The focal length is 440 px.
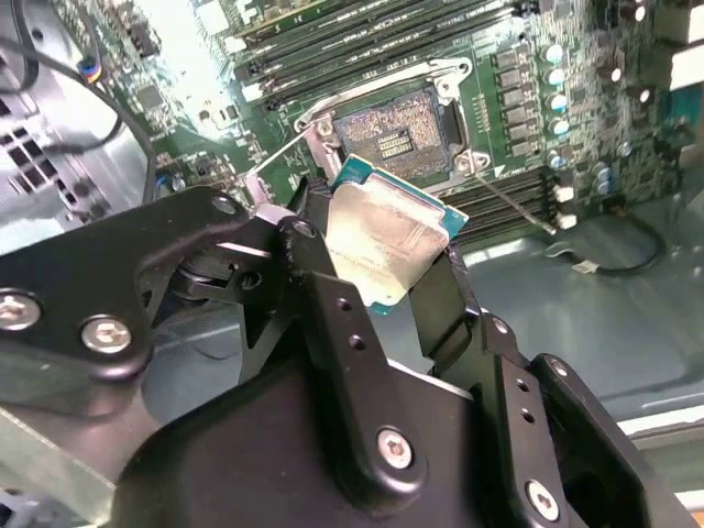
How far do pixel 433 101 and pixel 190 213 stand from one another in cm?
18.5

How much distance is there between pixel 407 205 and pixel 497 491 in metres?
0.088

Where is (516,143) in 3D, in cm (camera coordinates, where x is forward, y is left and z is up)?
(25.5, -9.8, 7.0)

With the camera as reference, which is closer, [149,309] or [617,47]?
[149,309]

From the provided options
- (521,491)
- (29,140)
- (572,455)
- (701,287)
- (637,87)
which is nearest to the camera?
(521,491)

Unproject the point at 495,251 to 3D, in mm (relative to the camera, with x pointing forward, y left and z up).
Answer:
(297, -99, 7)

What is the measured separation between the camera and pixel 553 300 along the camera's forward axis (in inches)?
9.77

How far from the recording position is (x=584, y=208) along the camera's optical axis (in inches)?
11.08

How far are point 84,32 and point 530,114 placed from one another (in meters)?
0.246

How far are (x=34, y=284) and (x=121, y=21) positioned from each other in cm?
21.8

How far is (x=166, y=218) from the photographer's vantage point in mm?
89

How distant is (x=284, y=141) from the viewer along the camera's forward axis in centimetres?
25.8

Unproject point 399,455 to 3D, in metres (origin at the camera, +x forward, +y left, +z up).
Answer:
(0.061, -0.007, -0.027)

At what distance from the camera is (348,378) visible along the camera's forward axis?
69mm

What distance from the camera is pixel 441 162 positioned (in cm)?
26.0

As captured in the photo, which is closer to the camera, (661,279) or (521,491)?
(521,491)

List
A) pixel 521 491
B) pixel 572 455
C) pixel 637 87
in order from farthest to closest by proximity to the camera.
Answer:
pixel 637 87 → pixel 572 455 → pixel 521 491

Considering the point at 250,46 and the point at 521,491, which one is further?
the point at 250,46

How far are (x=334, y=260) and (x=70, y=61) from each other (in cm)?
21.2

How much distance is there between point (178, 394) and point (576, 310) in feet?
0.826

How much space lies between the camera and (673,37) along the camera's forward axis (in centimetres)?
20.9

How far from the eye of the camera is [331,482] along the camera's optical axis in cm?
6.0

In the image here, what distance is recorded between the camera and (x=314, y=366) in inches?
2.99
